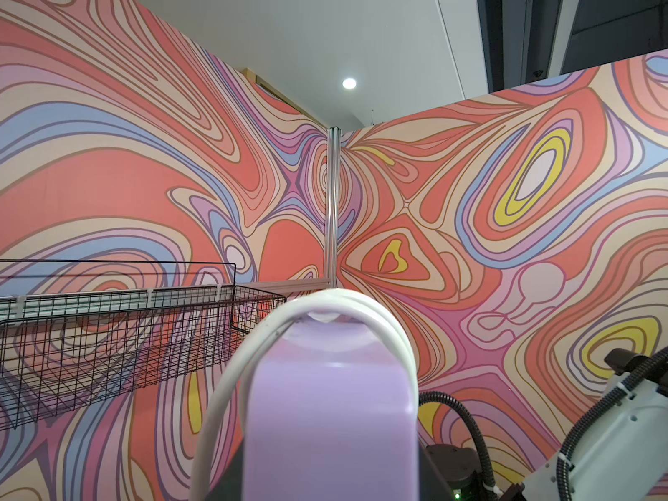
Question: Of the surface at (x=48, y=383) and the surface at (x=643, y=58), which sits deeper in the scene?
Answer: surface at (x=643, y=58)

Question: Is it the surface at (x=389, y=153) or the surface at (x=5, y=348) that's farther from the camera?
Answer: surface at (x=389, y=153)

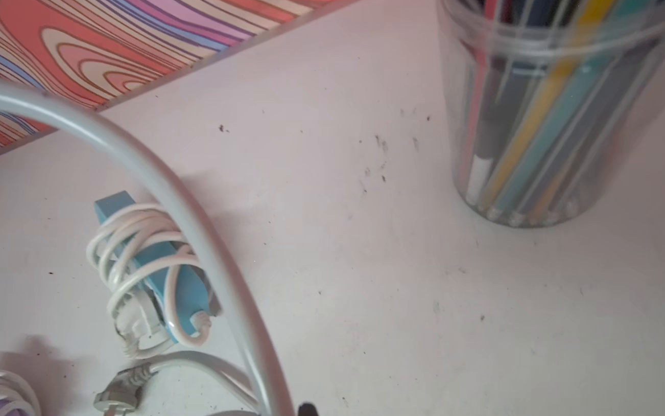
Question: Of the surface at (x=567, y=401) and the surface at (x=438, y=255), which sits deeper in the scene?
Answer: surface at (x=438, y=255)

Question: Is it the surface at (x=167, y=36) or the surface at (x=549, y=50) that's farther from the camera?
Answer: surface at (x=167, y=36)

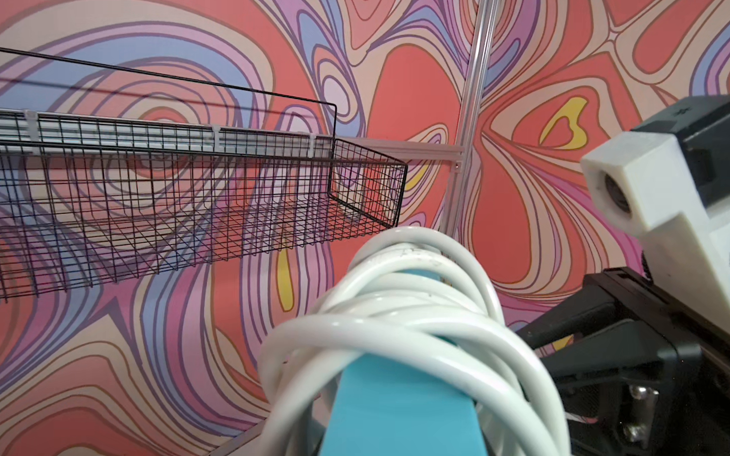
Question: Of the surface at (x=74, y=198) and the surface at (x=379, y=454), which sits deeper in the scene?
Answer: surface at (x=74, y=198)

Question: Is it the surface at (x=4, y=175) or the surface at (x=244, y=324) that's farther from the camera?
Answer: surface at (x=244, y=324)

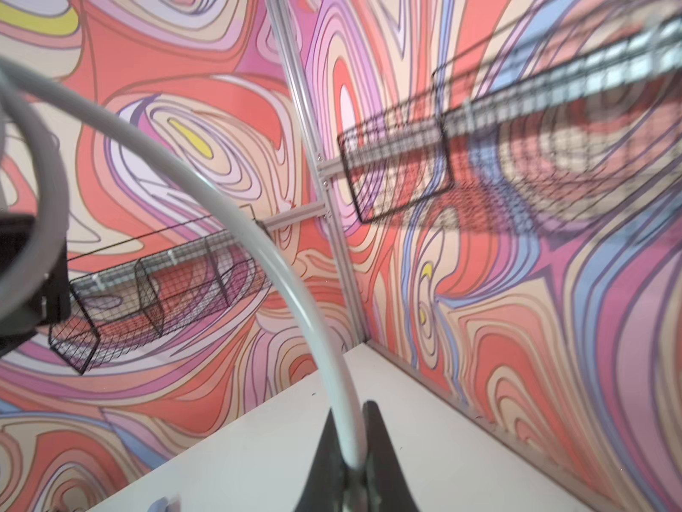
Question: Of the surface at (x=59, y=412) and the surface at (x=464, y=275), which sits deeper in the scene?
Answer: surface at (x=59, y=412)

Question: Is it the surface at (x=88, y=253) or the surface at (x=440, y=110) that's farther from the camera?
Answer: surface at (x=88, y=253)

